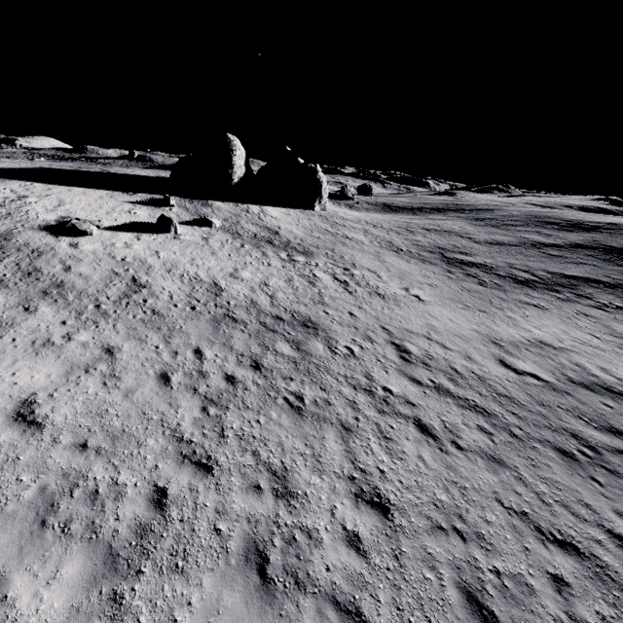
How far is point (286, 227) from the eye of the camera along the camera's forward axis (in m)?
32.2

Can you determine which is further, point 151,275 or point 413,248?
point 413,248

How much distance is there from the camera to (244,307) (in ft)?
49.7

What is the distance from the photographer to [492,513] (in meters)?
7.29

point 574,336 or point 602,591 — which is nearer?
point 602,591

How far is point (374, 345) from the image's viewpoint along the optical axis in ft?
45.5

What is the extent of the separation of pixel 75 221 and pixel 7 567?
62.0ft

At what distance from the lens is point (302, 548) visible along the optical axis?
6059 mm

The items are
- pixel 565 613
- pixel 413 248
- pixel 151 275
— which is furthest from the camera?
pixel 413 248

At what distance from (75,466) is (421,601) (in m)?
7.39

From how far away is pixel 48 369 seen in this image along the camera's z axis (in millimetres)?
9031

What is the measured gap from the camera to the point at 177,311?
13.4 meters

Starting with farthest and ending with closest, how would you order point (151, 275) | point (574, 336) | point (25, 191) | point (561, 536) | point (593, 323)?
point (25, 191)
point (593, 323)
point (574, 336)
point (151, 275)
point (561, 536)

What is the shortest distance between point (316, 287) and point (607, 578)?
15.8 metres

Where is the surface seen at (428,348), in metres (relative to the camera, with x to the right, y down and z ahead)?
(5.35, 1.71, 14.21)

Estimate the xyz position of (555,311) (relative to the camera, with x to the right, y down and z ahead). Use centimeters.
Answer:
(1569, 3, 2005)

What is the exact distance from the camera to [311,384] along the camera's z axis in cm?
1068

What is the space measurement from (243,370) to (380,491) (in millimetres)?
5655

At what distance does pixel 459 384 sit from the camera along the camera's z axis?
11945 mm

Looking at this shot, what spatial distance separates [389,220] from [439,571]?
48.2m

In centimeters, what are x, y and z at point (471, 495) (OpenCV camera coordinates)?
(393, 453, 764)

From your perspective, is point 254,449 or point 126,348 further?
point 126,348

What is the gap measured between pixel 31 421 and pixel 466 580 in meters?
10.2
